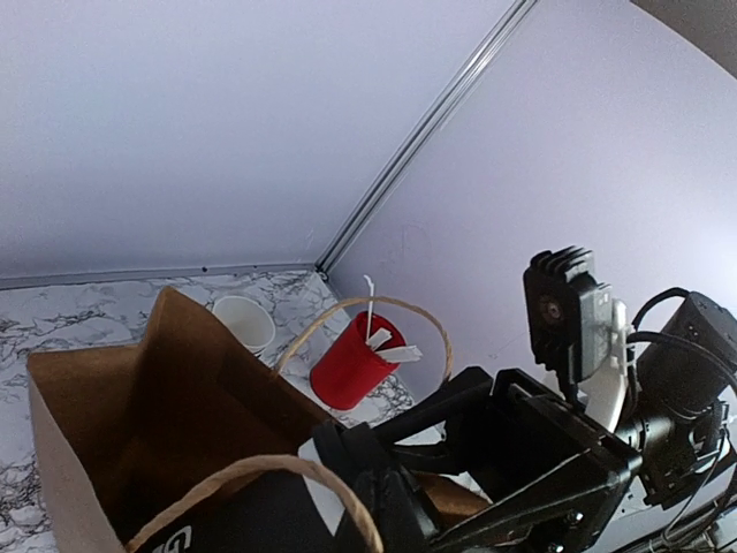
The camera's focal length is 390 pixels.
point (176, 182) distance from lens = 0.550 meters.
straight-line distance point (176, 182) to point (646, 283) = 0.822 meters.
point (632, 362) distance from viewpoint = 0.149 meters.
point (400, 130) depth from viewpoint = 0.801 meters.
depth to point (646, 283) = 0.585 meters.
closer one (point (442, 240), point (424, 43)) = Point (424, 43).
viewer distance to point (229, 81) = 0.478 meters.
